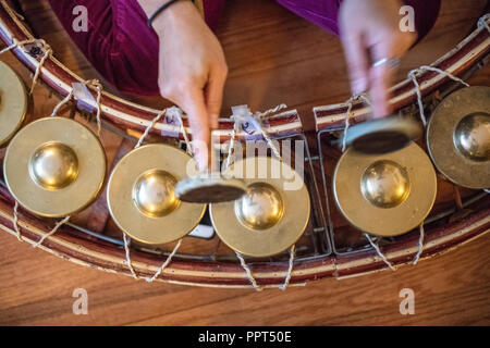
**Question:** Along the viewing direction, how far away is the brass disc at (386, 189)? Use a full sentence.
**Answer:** Relative to the camera, the brass disc at (386, 189) sits at a depth of 81.0 cm.

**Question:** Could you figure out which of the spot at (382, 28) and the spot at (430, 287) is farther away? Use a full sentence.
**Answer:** Checking the spot at (382, 28) against the spot at (430, 287), the farther from the camera turns out to be the spot at (430, 287).

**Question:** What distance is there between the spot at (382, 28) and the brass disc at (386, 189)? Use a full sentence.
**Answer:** The actual distance between the spot at (382, 28) and the brass disc at (386, 189) is close to 20.0 cm.

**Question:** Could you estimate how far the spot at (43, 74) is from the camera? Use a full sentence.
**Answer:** From the viewpoint of this photo, the spot at (43, 74) is 84.8 cm away.

